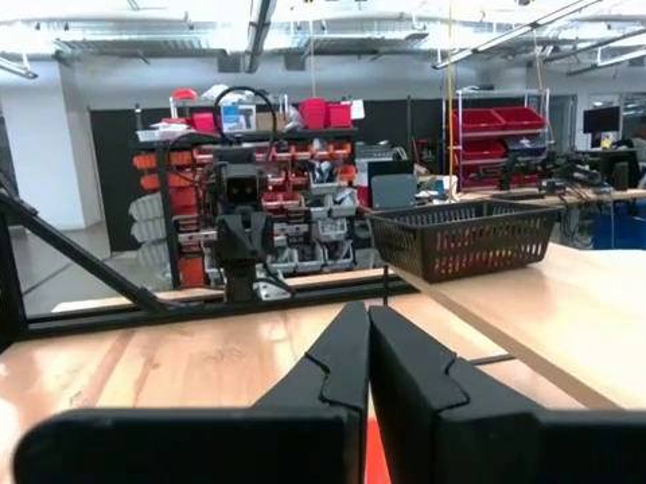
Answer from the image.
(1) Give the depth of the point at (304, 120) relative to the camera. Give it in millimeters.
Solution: 2237 millimeters.
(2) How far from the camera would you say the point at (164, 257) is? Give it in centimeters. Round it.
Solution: 264 centimeters.
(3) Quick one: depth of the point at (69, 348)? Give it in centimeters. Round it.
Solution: 63 centimeters.
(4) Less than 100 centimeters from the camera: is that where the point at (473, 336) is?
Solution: Yes.
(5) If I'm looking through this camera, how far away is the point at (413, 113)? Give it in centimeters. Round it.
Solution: 443 centimeters.
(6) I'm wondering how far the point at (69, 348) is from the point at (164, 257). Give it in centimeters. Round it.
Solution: 209 centimeters.
